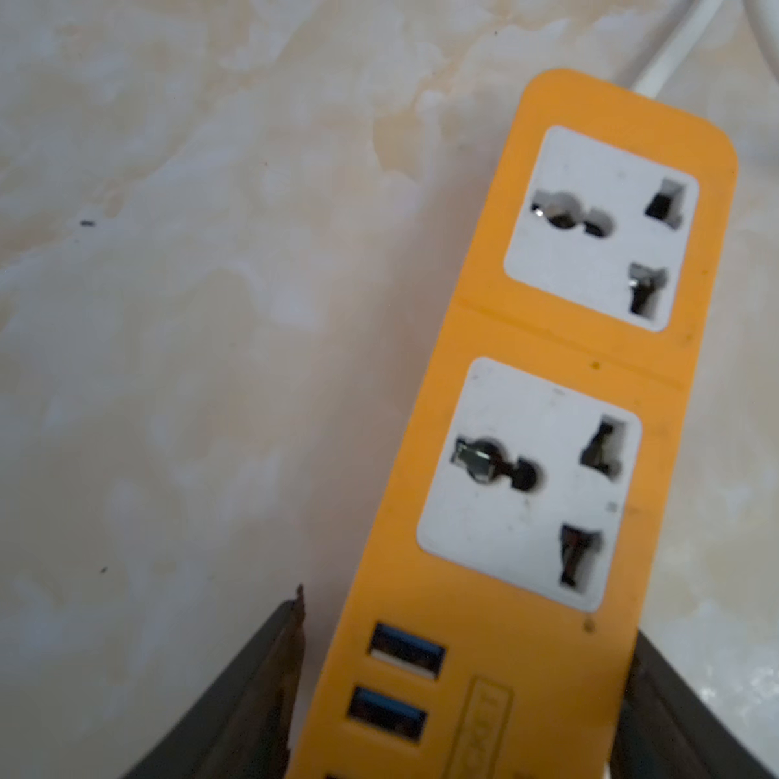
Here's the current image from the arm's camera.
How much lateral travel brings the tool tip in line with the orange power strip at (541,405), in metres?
right 0.016
